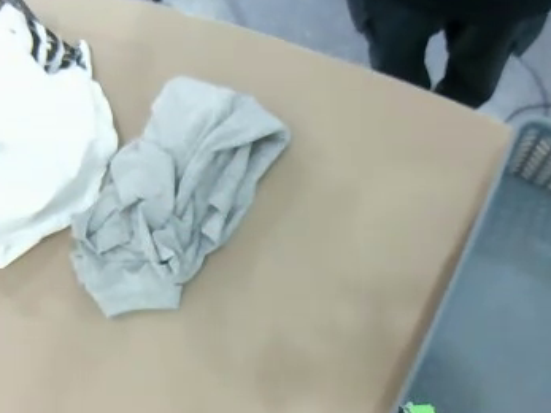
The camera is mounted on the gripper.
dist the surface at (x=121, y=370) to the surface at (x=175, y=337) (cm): 7
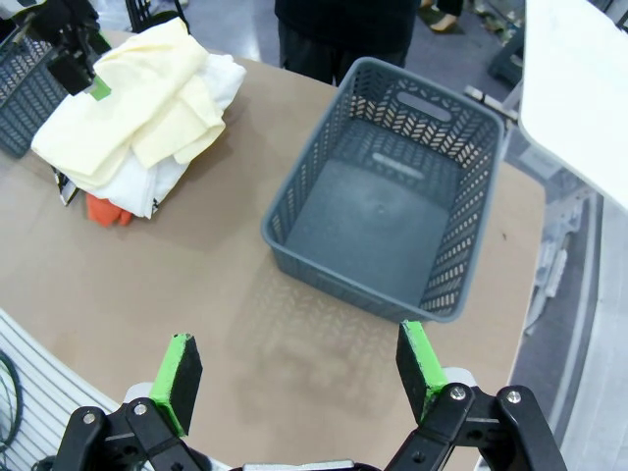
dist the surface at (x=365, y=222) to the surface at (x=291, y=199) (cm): 13
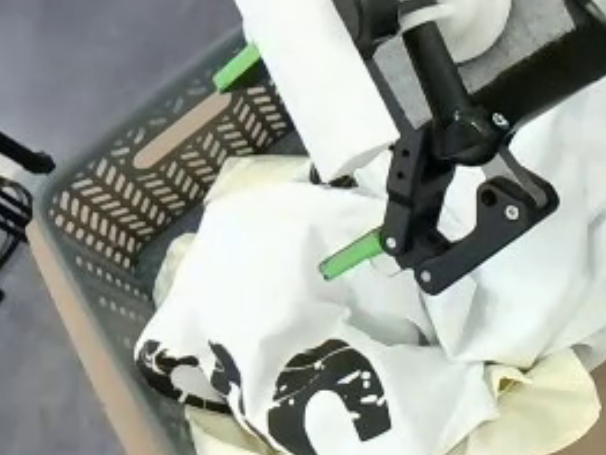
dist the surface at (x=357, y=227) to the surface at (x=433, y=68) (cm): 23
